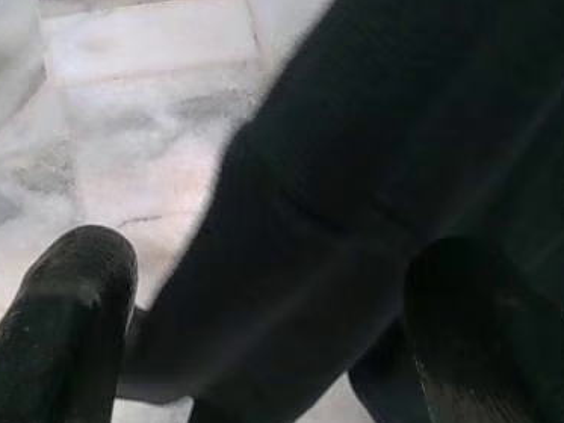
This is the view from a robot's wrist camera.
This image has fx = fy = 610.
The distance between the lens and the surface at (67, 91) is 827 millimetres.
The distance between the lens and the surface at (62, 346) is 62 millimetres.
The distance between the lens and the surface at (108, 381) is 76 millimetres.
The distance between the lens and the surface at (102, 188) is 768 millimetres.
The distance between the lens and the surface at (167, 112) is 799 millimetres.
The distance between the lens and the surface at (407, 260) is 91 millimetres.
